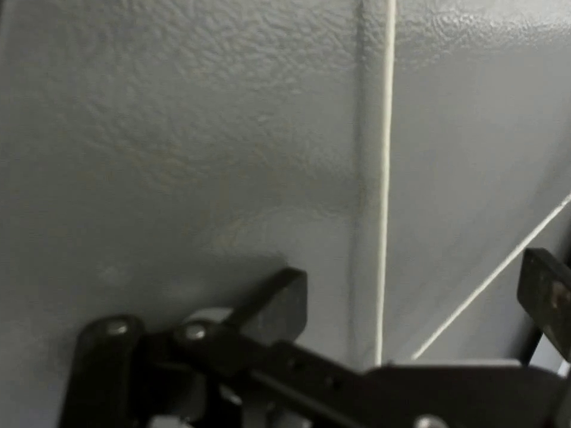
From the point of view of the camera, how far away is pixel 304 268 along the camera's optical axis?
14.5 cm

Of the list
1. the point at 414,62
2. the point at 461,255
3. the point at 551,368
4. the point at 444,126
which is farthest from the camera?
the point at 551,368

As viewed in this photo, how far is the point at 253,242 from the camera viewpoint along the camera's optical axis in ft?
0.419

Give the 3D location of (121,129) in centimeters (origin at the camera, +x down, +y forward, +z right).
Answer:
(-1.8, 9.5, -3.5)

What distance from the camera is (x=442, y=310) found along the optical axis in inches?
8.43

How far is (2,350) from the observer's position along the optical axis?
10.0 cm

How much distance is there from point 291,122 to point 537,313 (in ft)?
0.337

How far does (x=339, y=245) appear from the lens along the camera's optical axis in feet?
0.490

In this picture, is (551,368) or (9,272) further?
(551,368)

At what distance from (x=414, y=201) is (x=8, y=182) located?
128 millimetres

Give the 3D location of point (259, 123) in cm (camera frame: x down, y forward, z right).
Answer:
(-2.3, 11.3, -0.7)

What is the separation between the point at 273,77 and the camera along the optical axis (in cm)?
11.1

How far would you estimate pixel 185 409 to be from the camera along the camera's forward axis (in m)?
0.103

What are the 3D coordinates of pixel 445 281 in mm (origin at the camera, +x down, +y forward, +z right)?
(32, 204, 77)

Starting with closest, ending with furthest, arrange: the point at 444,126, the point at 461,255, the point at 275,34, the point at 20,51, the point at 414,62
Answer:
the point at 20,51 < the point at 275,34 < the point at 414,62 < the point at 444,126 < the point at 461,255

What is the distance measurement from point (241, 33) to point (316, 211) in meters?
0.058

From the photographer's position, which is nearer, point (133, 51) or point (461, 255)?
point (133, 51)

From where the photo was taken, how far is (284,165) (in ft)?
0.405

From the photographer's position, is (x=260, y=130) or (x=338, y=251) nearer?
(x=260, y=130)

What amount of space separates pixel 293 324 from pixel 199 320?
0.031 m

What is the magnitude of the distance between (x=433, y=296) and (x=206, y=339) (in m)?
0.132

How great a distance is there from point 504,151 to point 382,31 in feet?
0.324

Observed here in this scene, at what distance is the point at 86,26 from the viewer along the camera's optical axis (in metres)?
0.084
